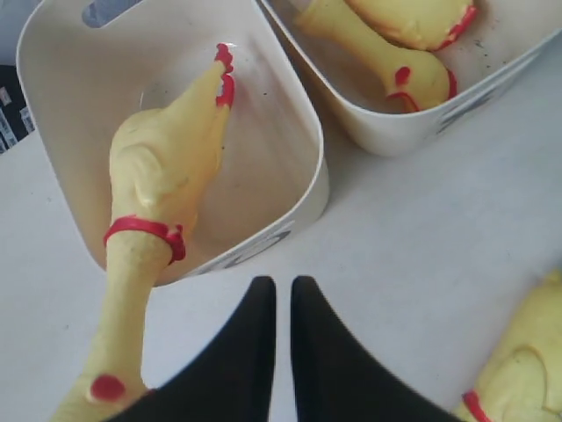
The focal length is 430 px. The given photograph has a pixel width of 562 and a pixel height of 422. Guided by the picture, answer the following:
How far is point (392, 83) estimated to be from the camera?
1.185 ft

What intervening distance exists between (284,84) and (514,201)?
8.93 inches

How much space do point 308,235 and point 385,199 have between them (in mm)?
77

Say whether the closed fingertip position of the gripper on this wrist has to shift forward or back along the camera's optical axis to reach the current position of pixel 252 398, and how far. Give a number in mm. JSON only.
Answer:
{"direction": "back", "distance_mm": 55}

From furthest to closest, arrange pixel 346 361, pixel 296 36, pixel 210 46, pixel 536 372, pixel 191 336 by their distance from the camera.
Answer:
pixel 210 46 → pixel 191 336 → pixel 296 36 → pixel 536 372 → pixel 346 361

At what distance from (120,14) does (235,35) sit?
109mm

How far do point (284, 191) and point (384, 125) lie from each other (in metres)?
0.155

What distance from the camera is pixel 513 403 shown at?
283mm

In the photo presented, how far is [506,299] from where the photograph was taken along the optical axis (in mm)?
359

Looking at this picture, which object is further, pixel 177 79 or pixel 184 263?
pixel 177 79

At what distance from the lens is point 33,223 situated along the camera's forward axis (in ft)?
1.536

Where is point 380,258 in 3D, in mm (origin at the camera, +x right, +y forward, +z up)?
(90, 385, -60)

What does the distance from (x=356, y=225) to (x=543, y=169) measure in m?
0.162

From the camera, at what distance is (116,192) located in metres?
0.278

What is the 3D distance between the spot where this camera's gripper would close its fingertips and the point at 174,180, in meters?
0.173

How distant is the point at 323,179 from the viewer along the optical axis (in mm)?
297

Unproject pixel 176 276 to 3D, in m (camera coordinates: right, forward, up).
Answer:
(-0.065, 0.274, -0.054)

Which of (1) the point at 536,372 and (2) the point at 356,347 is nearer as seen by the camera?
(2) the point at 356,347

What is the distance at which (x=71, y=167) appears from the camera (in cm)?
31.6

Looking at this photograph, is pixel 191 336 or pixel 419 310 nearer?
pixel 419 310

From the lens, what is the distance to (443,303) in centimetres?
36.9

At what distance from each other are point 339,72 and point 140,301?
0.866 feet

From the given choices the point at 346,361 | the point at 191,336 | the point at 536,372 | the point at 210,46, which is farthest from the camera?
the point at 210,46

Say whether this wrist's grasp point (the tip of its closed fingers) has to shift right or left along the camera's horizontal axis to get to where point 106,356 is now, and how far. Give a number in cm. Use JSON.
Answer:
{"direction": "left", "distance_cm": 8.9}

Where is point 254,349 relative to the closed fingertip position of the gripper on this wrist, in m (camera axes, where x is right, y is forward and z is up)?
(-0.006, -0.040, 0.003)

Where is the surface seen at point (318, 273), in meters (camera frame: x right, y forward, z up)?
(0.035, 0.395, -0.075)

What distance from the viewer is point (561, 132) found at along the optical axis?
37.1 centimetres
